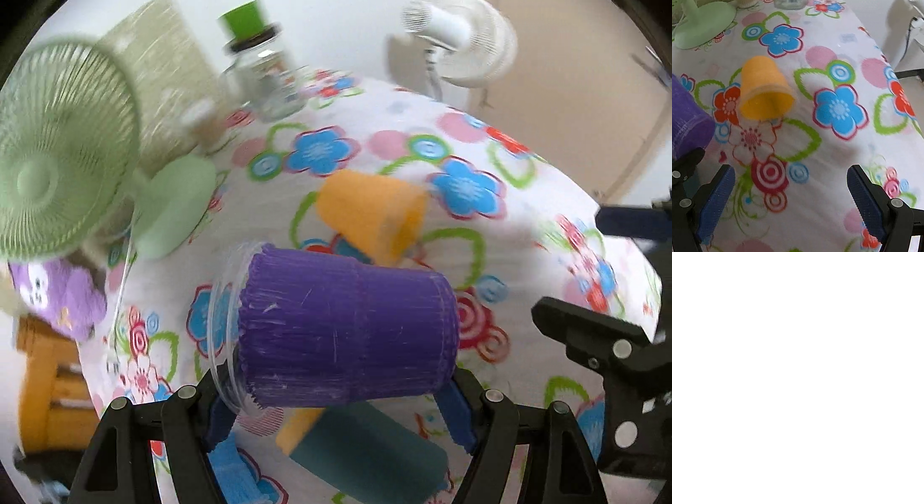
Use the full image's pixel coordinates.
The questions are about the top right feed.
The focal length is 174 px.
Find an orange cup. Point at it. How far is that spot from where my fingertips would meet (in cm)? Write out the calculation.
Where the fingertips would meet: pixel (792, 169), depth ≈ 12.9 cm
Orange cup: pixel (765, 89), depth ≈ 18.4 cm
Ahead = object depth - fingertip depth = 18.4 - 12.9 = 5.5 cm
Right of the fingertips ≈ -2.8 cm
Down from the fingertips ≈ -7.1 cm
Total distance = sqrt(ahead^2 + right^2 + down^2) = sqrt(5.5^2 + (-2.8)^2 + (-7.1)^2) = 9.4 cm
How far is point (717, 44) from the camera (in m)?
0.314
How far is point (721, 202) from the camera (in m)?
0.089
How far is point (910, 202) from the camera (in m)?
0.181
